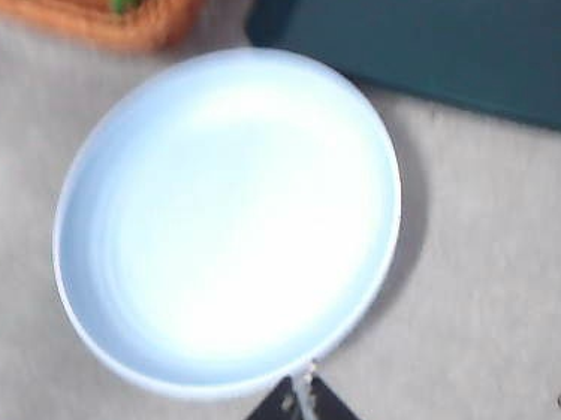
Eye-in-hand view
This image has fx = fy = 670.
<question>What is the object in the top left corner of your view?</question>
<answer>Part of an orange-brown container</answer>
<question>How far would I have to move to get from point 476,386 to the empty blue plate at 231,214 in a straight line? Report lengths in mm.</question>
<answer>Roughly 165 millimetres</answer>
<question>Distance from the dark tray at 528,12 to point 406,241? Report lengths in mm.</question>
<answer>Roughly 146 millimetres</answer>
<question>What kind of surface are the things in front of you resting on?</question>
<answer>A plain greyish surface</answer>
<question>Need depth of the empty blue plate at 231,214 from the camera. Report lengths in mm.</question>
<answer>Roughly 390 millimetres</answer>
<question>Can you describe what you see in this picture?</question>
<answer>An empty pale blue plate sits on a grey surface, with part of a dark, flat tray-like object at the top right, an orange-brown container holding something green at the top left, and the tip of a gripper at the bottom.</answer>
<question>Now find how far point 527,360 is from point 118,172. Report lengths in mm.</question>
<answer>Roughly 253 millimetres</answer>
